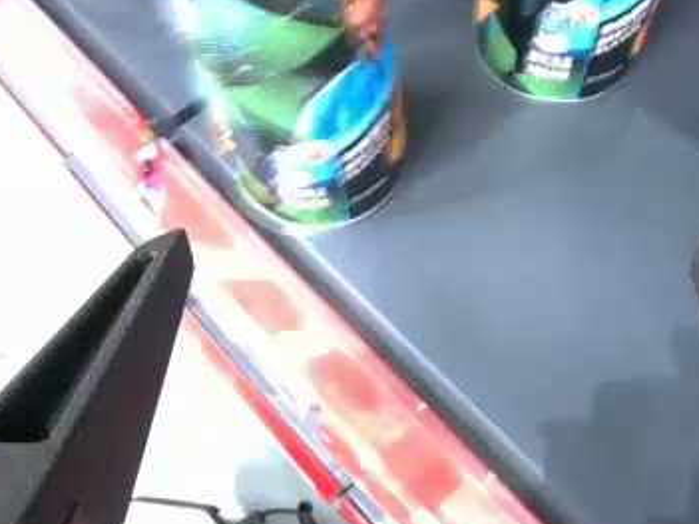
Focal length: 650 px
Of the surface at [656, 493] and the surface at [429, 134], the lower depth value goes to the surface at [656, 493].
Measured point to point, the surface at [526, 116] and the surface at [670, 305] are 9.1 cm apart.
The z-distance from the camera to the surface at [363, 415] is 20.9 cm.
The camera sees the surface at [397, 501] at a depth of 20.2 cm.
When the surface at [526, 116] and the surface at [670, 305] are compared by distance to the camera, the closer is the surface at [670, 305].
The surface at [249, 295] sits 23.7 cm from the camera.
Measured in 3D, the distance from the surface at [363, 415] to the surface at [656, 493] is 9.0 cm.
